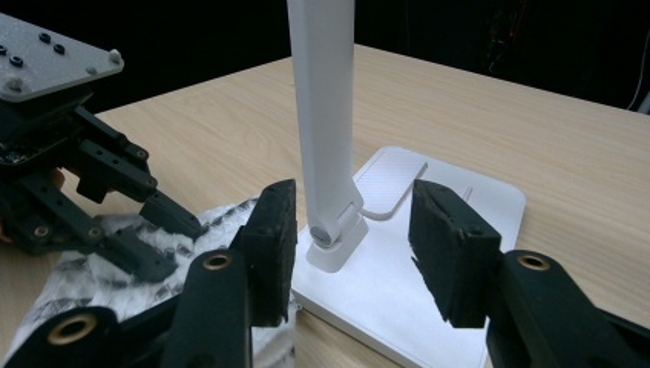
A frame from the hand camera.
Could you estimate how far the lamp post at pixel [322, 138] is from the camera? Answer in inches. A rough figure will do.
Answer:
The depth is 6 in.
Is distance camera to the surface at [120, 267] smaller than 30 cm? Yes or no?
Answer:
Yes.
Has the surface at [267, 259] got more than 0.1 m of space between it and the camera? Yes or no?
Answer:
No.
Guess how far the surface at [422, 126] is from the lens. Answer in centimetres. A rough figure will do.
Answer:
The camera is 37 cm from the surface at [422, 126].
